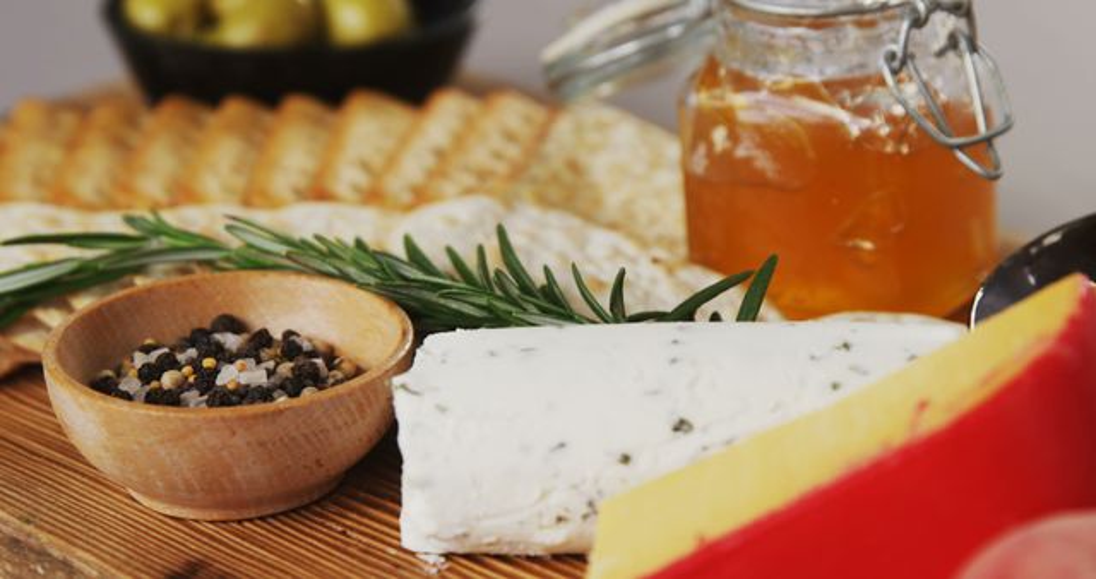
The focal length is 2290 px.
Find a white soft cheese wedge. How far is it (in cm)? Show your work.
Position in the image: (605, 415)
Endpoints: (405, 471), (959, 328)
Size in pixels = √((959 - 405)² + (471 - 328)²) = 572 px
True size ≈ 11.3 cm
Depth = focal length · true size / size in pixels = 2290 · 11.3 / 572 = 45.2 cm
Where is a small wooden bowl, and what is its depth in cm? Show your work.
Position in the image: (238, 434)
Endpoints: (53, 410), (406, 365)
Size in pixels = √((406 - 53)² + (410 - 365)²) = 356 px
True size ≈ 7.4 cm
Depth = focal length · true size / size in pixels = 2290 · 7.4 / 356 = 47.6 cm
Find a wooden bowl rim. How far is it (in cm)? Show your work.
Position in the image: (226, 411)
Endpoints: (41, 360), (411, 343)
Size in pixels = √((411 - 41)² + (360 - 343)²) = 370 px
True size ≈ 7.7 cm
Depth = focal length · true size / size in pixels = 2290 · 7.7 / 370 = 47.7 cm
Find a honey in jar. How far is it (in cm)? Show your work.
Position in the image: (833, 196)
Endpoints: (682, 127), (990, 264)
Size in pixels = √((990 - 682)² + (264 - 127)²) = 337 px
True size ≈ 8.0 cm
Depth = focal length · true size / size in pixels = 2290 · 8.0 / 337 = 54.4 cm
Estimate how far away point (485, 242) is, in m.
0.559
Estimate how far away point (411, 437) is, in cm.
45.0
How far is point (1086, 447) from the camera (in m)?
0.408
